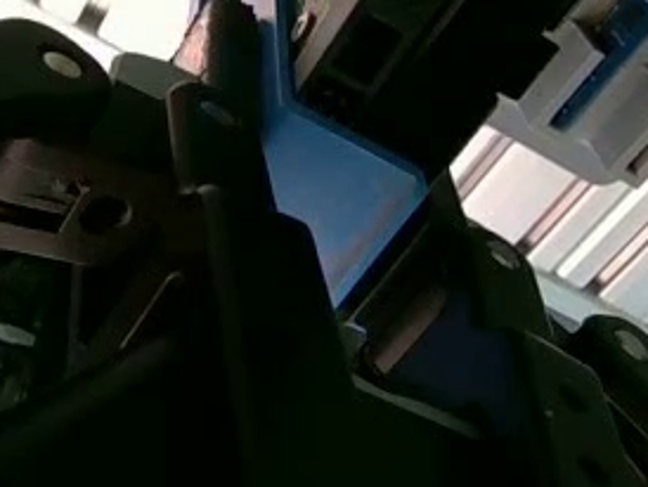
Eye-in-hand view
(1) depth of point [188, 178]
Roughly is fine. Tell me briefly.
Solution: 4 inches or so.
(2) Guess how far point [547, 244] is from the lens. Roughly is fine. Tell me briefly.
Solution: I'd estimate 16 inches.
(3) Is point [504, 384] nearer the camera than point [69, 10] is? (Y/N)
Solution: Y
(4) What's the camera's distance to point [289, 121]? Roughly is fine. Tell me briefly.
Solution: Point [289, 121] sits about 5 inches away.
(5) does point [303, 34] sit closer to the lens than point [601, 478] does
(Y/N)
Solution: N
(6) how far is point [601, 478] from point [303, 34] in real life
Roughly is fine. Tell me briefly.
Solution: 3 inches or so.
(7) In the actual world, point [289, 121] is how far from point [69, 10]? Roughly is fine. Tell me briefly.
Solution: It's about 9 inches.
